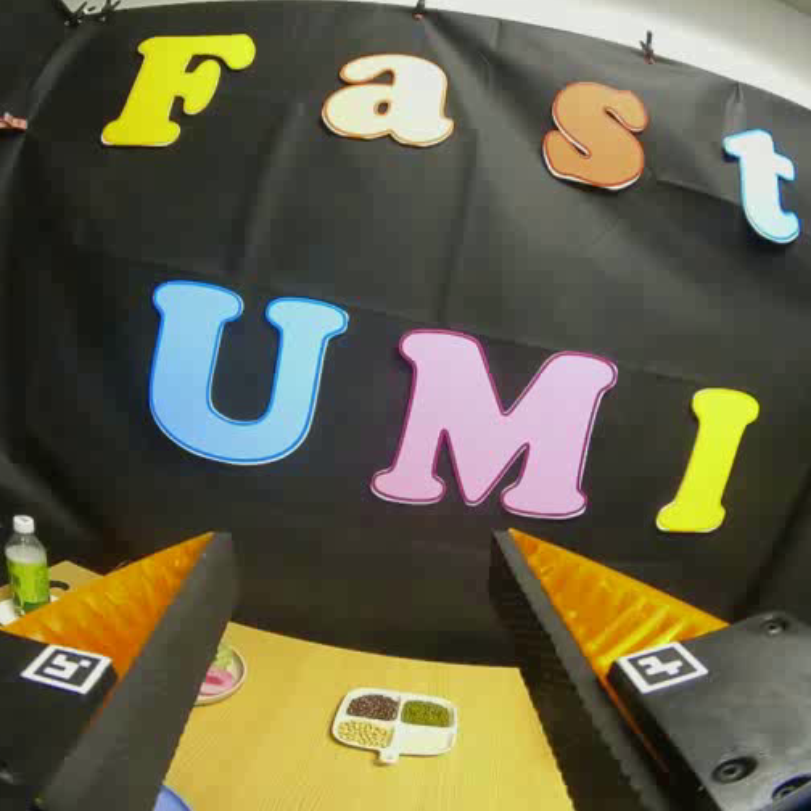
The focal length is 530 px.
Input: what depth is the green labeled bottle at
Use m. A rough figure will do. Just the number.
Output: 0.55
